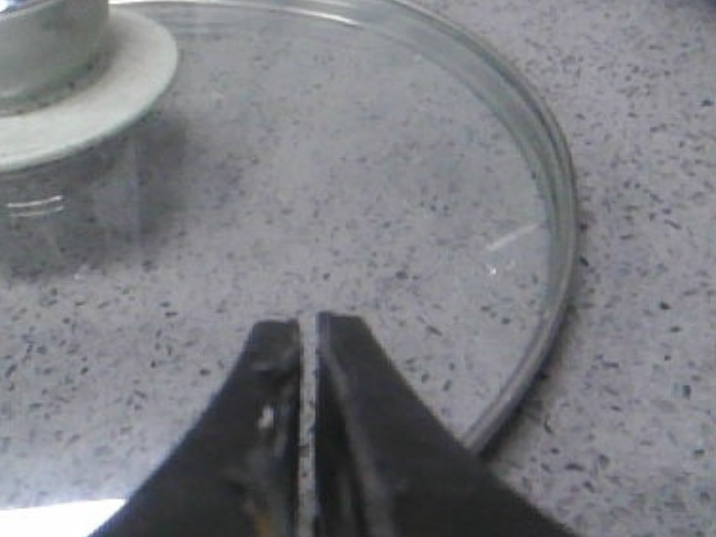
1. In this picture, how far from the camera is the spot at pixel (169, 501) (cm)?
7.0 cm.
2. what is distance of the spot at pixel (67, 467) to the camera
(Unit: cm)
Close to 16.9 cm.
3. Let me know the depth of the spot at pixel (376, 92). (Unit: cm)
Looks like 26.2 cm.
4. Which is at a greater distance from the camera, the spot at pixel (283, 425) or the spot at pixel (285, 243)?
That's the spot at pixel (285, 243).
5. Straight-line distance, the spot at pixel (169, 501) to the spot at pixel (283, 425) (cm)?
Best guess: 1.8 cm.
